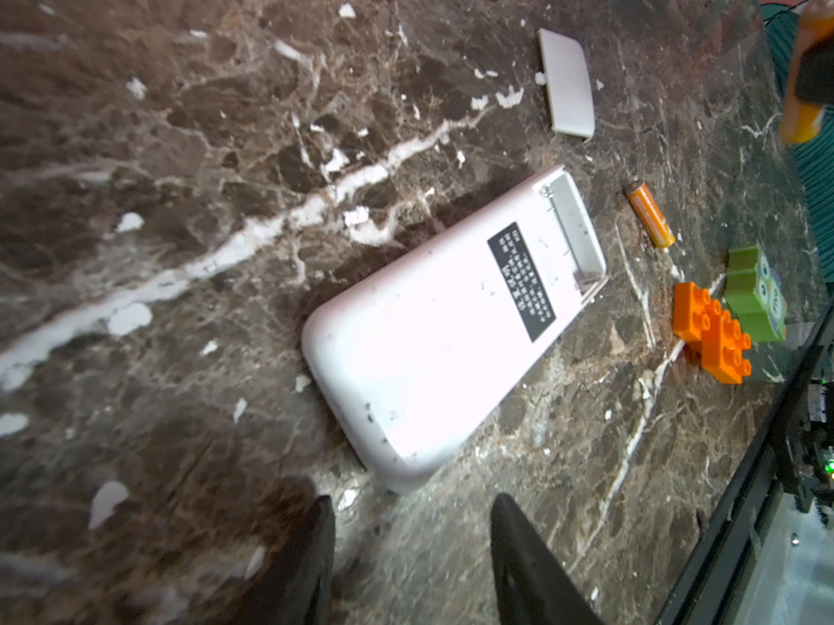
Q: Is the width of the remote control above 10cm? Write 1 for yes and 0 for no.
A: 0
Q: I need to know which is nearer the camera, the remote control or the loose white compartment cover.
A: That would be the remote control.
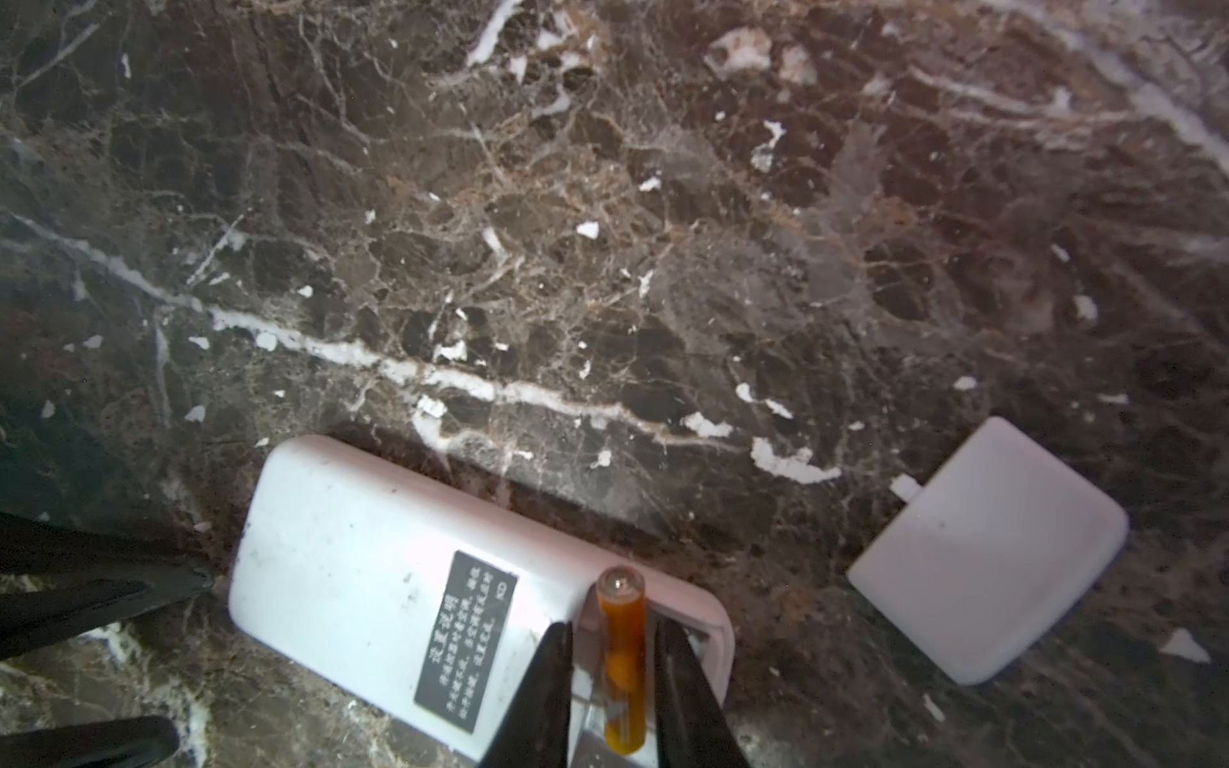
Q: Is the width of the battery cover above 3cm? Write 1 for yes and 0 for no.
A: 1
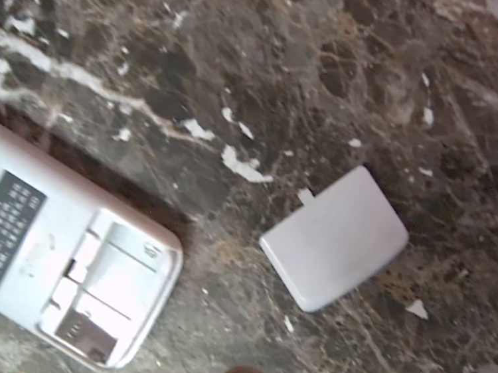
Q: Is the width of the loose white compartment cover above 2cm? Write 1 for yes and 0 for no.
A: 1
